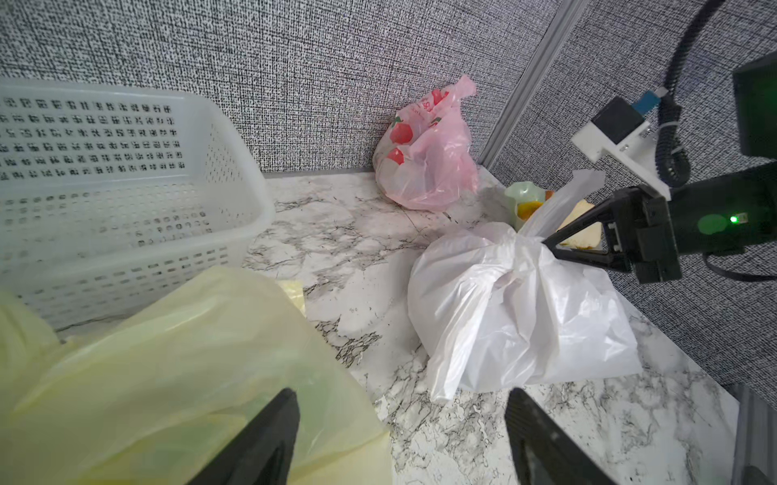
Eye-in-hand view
Looking at the image, is the bag at 422,160 situated on the gripper's left or right? For the bag at 422,160, it's right.
Is the separation between the white basket at 136,201 and the tool tip below 12in? Write 1 for yes and 0 for no. 0
What's the z-distance of the bag at 422,160 from the camera? Approximately 18.9in.
